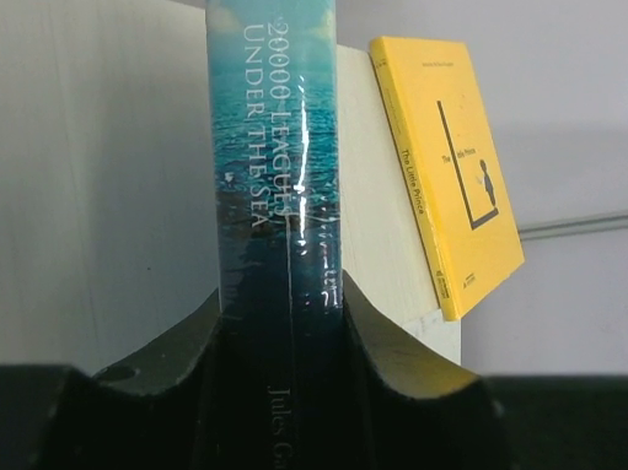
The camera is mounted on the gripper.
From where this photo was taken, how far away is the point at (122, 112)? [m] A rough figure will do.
0.18

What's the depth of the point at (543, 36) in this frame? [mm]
541

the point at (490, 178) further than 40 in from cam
No.

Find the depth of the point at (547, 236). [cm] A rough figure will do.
106

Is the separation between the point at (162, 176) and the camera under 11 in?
Yes.

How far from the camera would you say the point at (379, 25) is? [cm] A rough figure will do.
54

